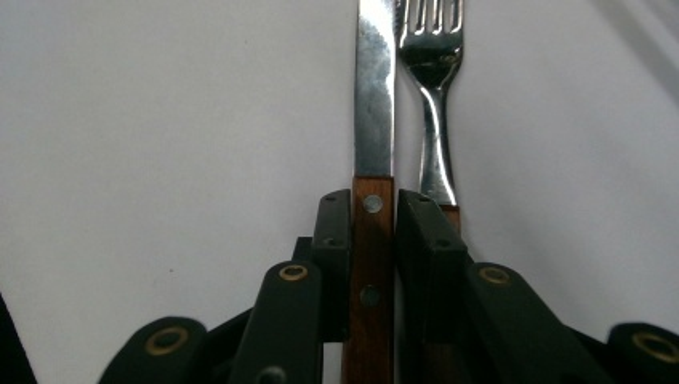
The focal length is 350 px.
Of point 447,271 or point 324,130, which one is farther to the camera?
point 324,130

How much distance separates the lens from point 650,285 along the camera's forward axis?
0.350ft

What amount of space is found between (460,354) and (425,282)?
1.5 cm

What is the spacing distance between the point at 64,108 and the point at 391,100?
0.386 feet

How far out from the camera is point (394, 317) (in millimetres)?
91

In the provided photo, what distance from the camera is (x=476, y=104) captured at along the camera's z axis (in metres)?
0.120

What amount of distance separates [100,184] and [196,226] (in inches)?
1.50

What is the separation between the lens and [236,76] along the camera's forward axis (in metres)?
0.125

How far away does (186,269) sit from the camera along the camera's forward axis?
113 millimetres

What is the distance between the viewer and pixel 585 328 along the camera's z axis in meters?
0.106

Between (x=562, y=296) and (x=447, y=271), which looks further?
(x=562, y=296)

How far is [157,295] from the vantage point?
4.41 inches

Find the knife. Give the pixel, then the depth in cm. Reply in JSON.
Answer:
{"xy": [372, 120], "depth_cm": 11.8}

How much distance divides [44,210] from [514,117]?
165mm

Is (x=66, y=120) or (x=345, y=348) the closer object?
(x=345, y=348)

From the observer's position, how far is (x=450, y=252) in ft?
0.226

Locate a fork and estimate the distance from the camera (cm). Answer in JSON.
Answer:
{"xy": [433, 72], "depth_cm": 12.0}

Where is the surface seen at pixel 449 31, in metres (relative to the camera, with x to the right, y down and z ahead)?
(0.039, -0.057, 0.124)

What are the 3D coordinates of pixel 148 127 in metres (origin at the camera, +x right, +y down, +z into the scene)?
(-0.068, -0.023, 0.123)
